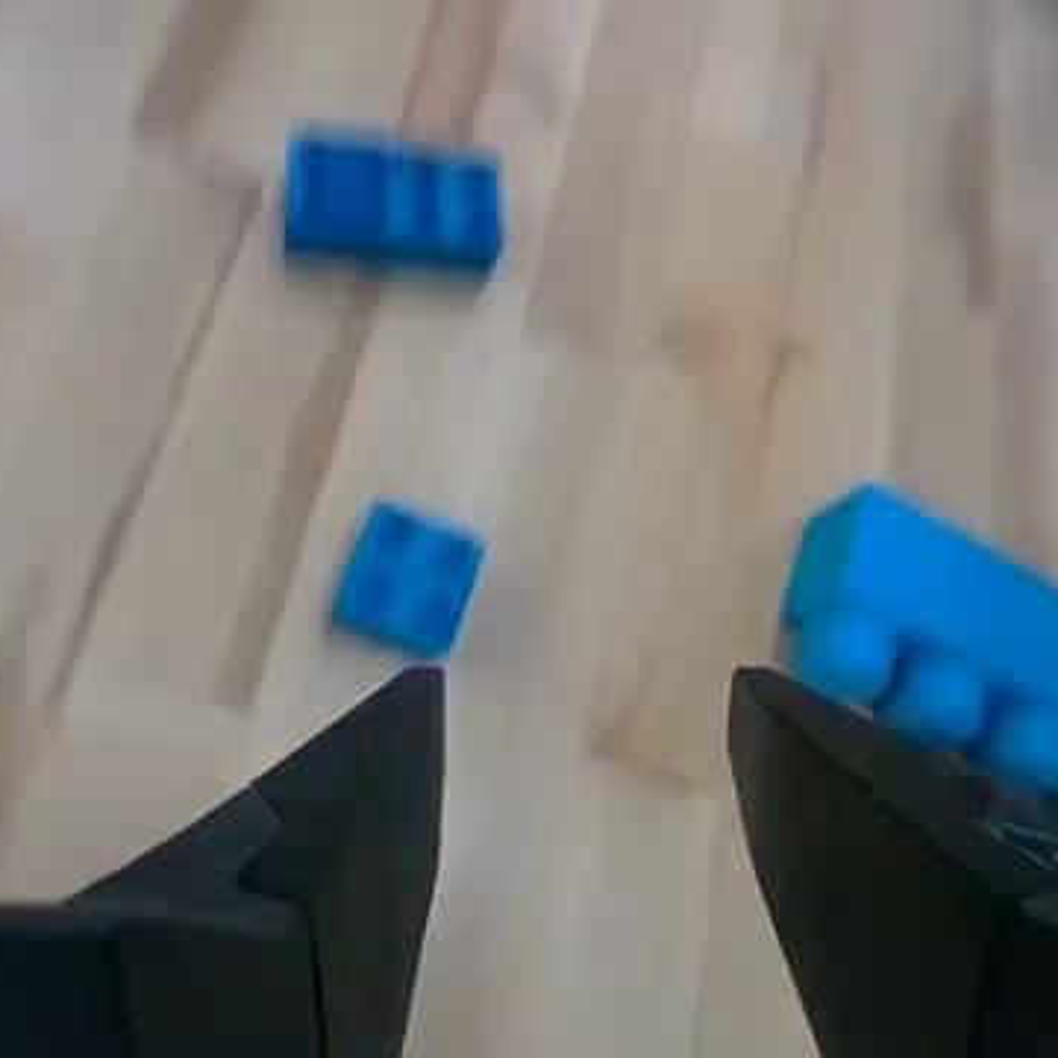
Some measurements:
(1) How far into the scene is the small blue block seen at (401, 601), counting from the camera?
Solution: 23.8 cm
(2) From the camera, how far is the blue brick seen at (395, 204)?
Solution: 27.4 cm
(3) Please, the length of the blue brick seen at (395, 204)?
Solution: 6.2 cm
